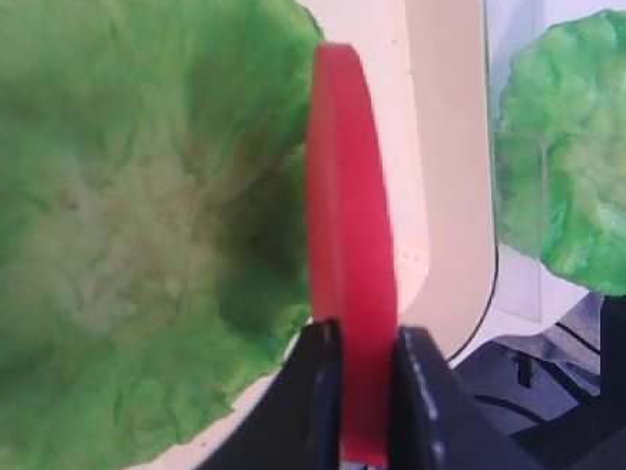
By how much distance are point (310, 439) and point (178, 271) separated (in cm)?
8.8

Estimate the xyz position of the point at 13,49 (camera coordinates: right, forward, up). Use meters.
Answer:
(-0.053, 0.127, 0.033)

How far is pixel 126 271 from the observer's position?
0.15 metres

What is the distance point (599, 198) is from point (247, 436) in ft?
0.75

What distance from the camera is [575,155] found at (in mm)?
272

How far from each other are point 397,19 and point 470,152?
0.173 feet

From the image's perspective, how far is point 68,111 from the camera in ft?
0.45

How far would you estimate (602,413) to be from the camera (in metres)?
0.48

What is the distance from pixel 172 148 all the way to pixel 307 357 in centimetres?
6.9

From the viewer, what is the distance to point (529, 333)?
35.1 cm

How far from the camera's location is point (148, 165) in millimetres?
151

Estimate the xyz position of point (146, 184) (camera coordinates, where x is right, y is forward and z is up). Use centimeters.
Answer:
(-3.5, 15.2, 1.1)

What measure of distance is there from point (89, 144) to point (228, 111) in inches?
1.29

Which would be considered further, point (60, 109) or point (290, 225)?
point (290, 225)

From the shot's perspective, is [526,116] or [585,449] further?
[585,449]

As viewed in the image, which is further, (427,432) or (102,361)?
(102,361)

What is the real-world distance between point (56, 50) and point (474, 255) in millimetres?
173

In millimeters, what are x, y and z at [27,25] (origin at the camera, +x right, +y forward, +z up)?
(-50, 127, 37)

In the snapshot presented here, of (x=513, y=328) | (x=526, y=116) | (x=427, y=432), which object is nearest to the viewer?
(x=427, y=432)

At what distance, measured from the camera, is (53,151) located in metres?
0.14

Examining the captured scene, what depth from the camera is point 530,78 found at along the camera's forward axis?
26.5cm

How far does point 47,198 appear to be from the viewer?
0.457 ft

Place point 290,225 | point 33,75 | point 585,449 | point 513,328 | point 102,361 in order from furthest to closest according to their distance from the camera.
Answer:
point 585,449 > point 513,328 > point 290,225 > point 102,361 > point 33,75
